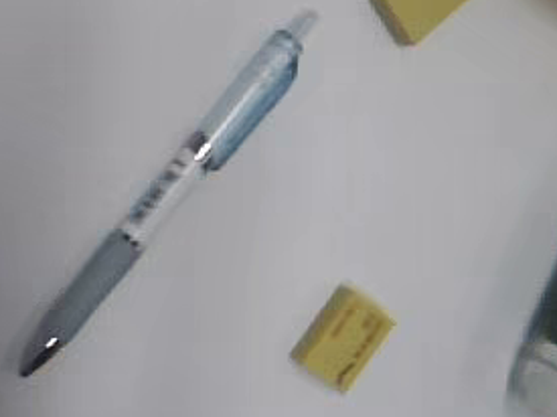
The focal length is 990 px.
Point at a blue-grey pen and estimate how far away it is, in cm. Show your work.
Location: (256, 92)
Endpoints: (20, 370), (316, 19)
Apparent span = √((316 − 20)² + (370 − 19)²) = 459 px
Physical span ≈ 14.8 cm
Depth = focal length × physical span / apparent span = 990 × 14.8 / 459 = 31.9 cm
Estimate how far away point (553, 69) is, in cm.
35.7
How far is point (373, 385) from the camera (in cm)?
36.3
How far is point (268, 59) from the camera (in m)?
0.317
